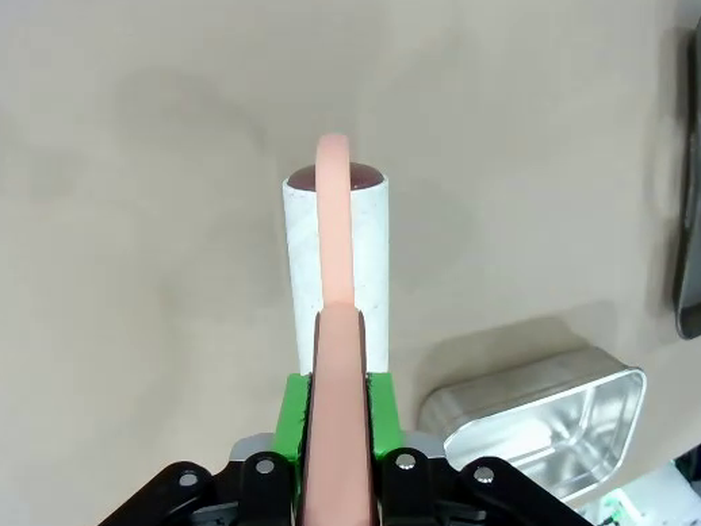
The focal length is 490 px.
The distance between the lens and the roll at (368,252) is 7 inches.
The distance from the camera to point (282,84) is 10 inches.
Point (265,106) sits 10 inches from the camera.
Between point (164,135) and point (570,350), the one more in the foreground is point (164,135).
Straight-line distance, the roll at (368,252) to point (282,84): 4 inches.
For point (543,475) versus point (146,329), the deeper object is point (543,475).
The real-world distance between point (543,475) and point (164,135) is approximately 15 inches.
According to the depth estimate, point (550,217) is 12 inches from the camera.
